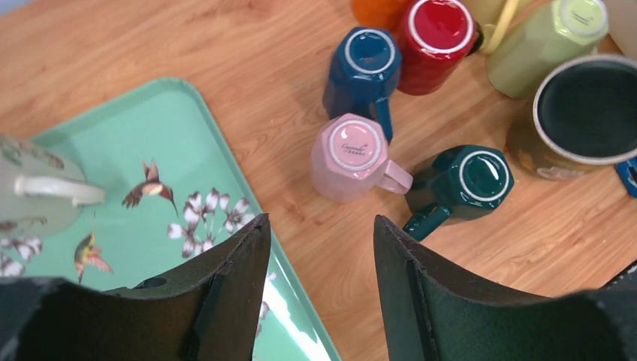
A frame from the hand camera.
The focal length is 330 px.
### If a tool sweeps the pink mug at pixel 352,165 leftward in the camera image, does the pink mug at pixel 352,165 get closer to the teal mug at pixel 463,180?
no

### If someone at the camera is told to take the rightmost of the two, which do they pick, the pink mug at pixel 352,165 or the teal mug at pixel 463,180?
the teal mug

